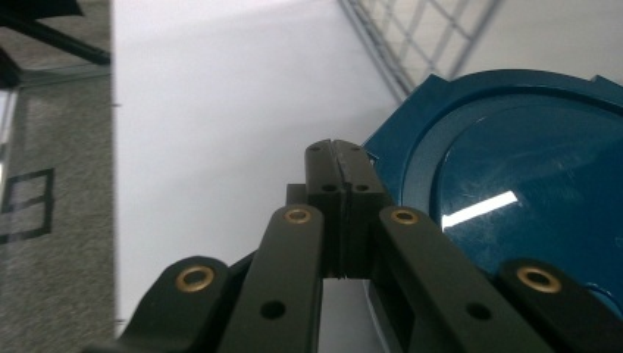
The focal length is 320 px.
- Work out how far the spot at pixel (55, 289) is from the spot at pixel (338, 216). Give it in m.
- approx. 0.953 m
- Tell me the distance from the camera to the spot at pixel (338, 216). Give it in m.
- approx. 0.086 m
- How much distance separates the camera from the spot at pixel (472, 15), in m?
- approx. 0.239 m
